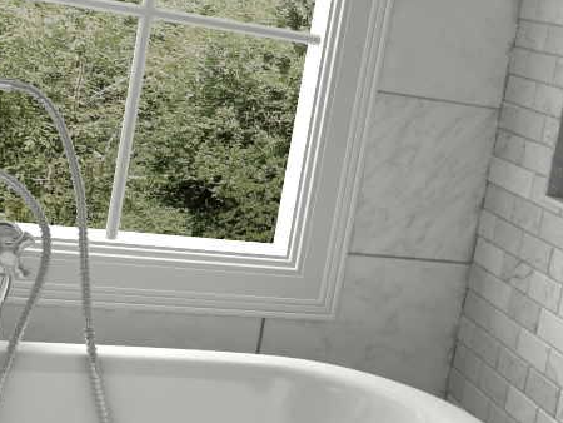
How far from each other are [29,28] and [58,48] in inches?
8.6

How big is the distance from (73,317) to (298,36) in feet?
2.54

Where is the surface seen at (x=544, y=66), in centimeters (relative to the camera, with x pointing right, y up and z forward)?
(59, 33, 245)

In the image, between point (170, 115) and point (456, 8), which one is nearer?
point (456, 8)

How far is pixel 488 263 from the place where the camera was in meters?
2.62

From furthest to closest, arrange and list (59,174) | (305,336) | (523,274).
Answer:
(59,174), (305,336), (523,274)

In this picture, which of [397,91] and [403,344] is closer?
[397,91]

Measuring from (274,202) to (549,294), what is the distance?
5.68m

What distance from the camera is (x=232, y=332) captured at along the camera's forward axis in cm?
257

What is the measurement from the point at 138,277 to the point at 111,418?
1.19 ft

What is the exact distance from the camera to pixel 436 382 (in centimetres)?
276

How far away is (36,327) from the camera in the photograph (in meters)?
2.44

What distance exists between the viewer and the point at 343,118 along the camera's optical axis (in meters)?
2.52

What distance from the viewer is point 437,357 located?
274 centimetres

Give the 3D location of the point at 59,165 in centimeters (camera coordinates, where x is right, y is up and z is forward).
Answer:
(-145, 31, 750)

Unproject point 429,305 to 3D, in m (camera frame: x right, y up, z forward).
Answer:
(0.36, -0.23, 2.70)

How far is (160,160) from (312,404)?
5.53 metres

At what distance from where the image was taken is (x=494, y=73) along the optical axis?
2.60 meters

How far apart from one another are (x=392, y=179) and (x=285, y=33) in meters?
0.43

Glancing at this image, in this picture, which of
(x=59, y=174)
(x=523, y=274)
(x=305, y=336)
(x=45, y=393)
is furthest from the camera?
(x=59, y=174)

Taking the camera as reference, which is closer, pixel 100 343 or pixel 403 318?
pixel 100 343

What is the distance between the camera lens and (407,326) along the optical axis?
2.70 m

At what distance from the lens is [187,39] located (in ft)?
24.7
